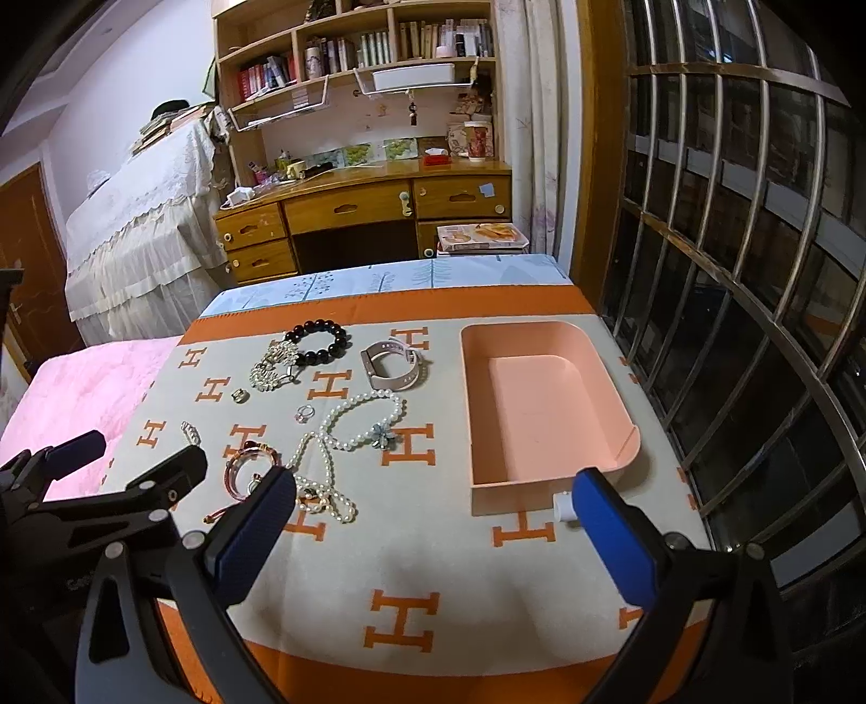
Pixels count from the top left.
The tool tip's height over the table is 4.9 inches.
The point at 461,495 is 0.0 inches above the table.
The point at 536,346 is 0.7 inches above the table.
